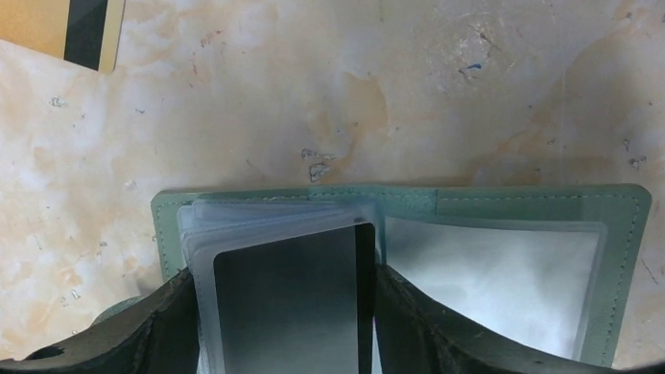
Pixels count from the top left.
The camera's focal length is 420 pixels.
In gripper-forward terms, how far away is the gold card at column 63, row 24 from the tips? Tell me briefly.

The gold card at column 63, row 24 is 59 mm ahead.

which way to nudge the arm for the gold card at column 63, row 24, left or right
Tell me briefly.

I'm going with left.

